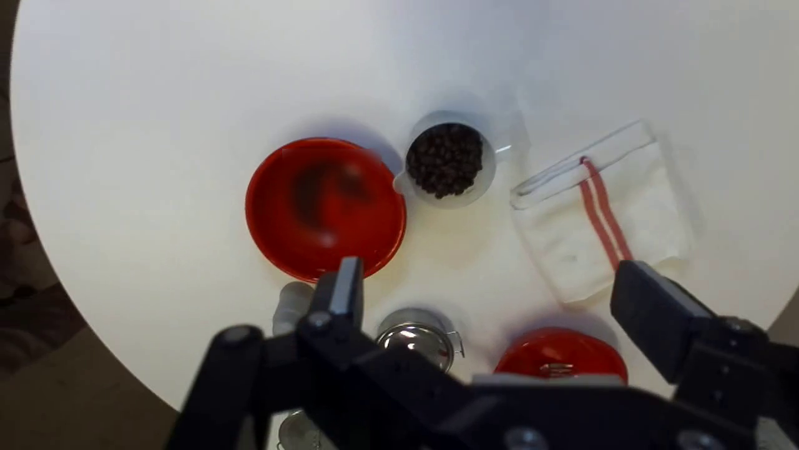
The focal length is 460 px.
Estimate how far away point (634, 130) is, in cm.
48.1
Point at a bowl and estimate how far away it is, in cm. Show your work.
Position in the image: (323, 200)
Opposite edges: (246, 216), (403, 200)
Apparent size = sqrt((403 - 246)**2 + (216 - 200)**2) = 158 px
Real size ~ 16.7 cm
Depth = focal length * real size / apparent size = 460 * 16.7 / 158 = 48.6 cm
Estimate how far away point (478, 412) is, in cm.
7.9
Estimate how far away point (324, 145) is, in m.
0.45
